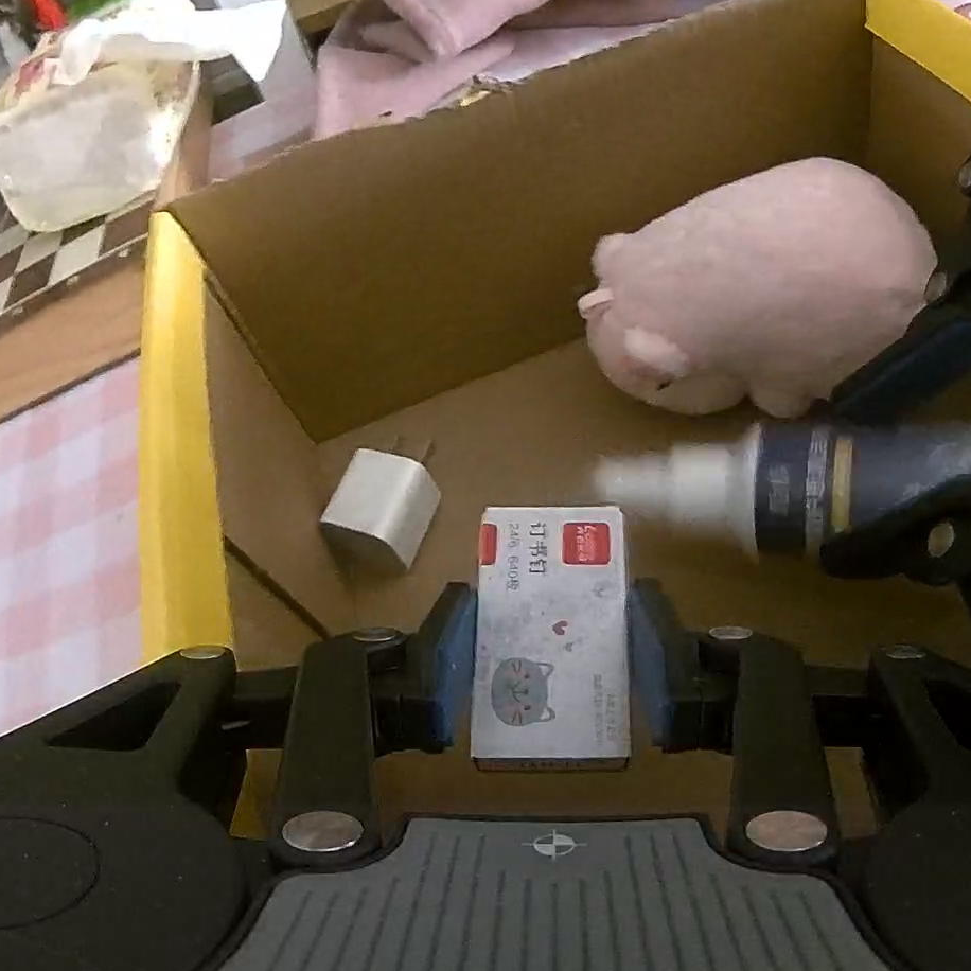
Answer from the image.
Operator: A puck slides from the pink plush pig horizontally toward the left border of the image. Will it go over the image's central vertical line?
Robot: yes
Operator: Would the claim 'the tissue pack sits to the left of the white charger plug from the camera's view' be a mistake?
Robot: no
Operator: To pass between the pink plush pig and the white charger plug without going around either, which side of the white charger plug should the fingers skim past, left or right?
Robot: right
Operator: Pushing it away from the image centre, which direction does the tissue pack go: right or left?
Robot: left
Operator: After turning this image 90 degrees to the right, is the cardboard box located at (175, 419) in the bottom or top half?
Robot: top
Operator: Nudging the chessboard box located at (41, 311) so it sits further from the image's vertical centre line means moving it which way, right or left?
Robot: left
